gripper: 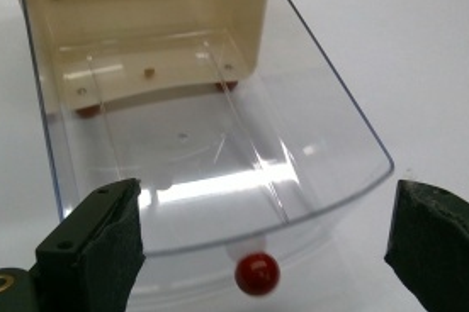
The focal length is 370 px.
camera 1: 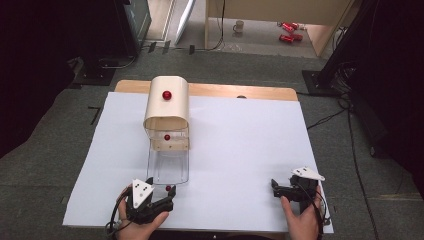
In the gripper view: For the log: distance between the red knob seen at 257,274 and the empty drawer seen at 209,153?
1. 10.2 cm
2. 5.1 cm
1.
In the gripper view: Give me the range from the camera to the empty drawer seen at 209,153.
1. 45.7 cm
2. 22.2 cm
2.
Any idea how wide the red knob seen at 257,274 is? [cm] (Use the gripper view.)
1.7 cm
